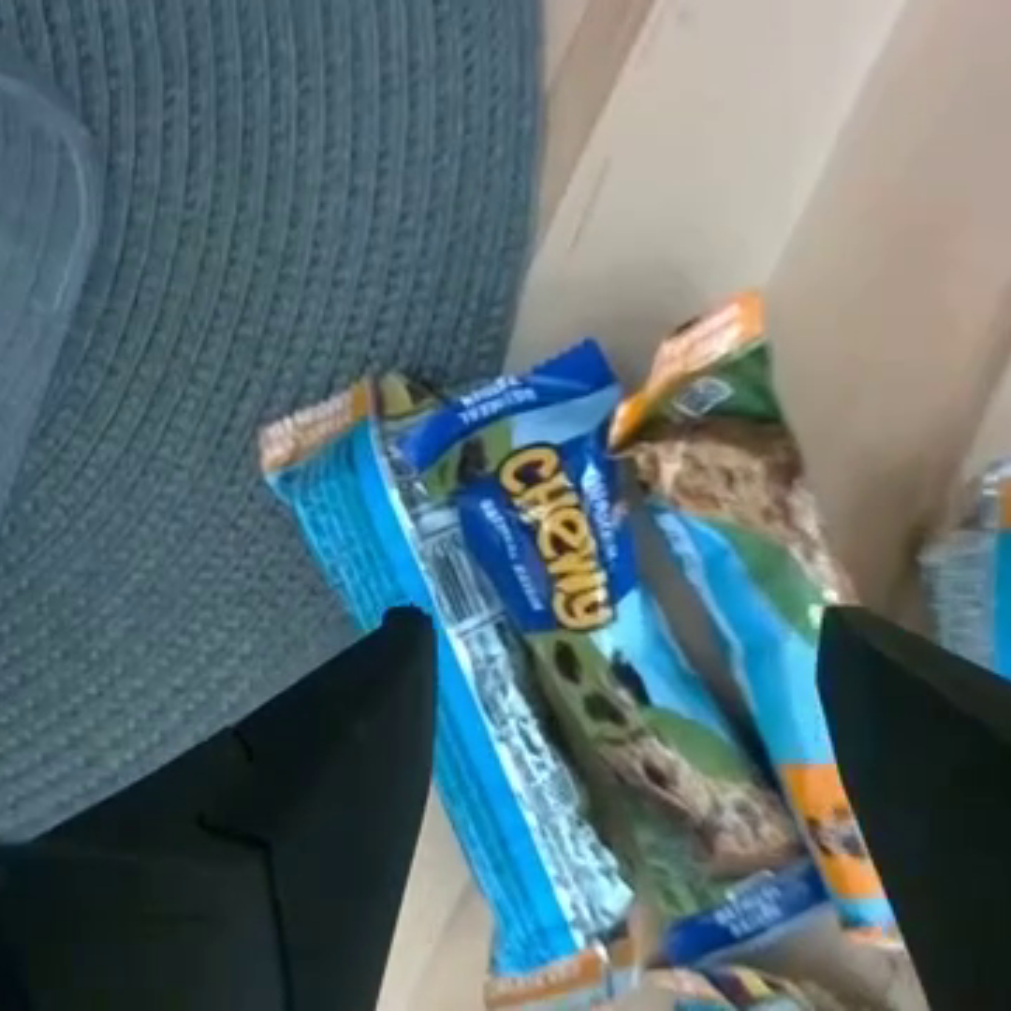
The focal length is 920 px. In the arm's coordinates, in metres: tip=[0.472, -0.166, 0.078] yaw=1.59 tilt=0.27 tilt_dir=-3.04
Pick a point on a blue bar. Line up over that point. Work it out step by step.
Blue bar: pixel (543, 661)
Where the gripper would land: (628, 573)
Offset right in the picture ≈ -0.015 m
Offset up in the picture ≈ -0.017 m
Picture right, in the arm's axes = (cos(yaw), sin(yaw)) = (cos(1.59), sin(1.59)) = (-0.019, 1.000)
Picture up, in the arm's axes = (-sin(yaw), cos(yaw)) = (-1.000, -0.019)
Move = offset right × picture right + offset up × picture up = -0.015 × (-0.019, 1.000) + (-0.017) × (-1.000, -0.019) = (0.017, -0.015) m
New position = tip + move = (0.472, -0.166) + (0.017, -0.015) = (0.489, -0.181) m
Distance to move = √(0.017² + (-0.015)²) = 0.023 m
Lined up before the move (within 0.02 m)? 0.023 ≥ 0.02, so no
